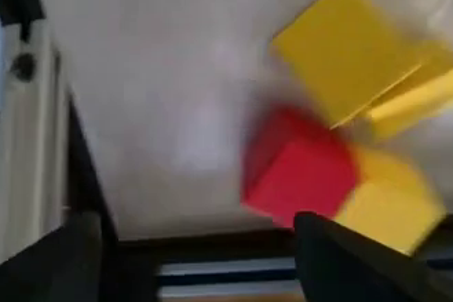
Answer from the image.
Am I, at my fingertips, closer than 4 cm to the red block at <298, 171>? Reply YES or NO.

NO

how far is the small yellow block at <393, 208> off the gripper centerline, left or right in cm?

7.4 right

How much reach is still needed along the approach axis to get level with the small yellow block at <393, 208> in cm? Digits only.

4.9

